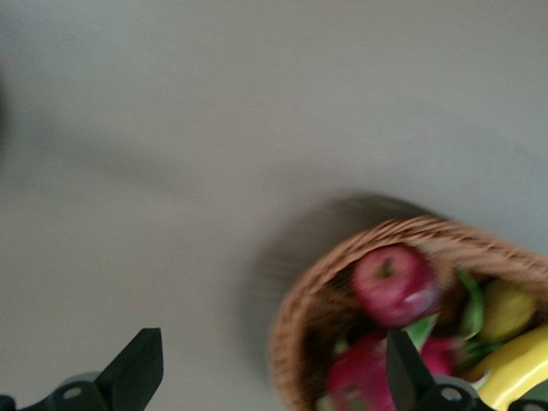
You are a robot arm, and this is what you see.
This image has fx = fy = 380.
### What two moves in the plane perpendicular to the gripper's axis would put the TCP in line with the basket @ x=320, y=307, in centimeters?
3.1 to the right, then 4.9 down

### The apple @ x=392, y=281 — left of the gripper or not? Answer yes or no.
No.

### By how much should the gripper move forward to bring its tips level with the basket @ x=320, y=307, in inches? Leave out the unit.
7.6

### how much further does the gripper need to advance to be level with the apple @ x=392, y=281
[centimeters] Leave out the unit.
15.2

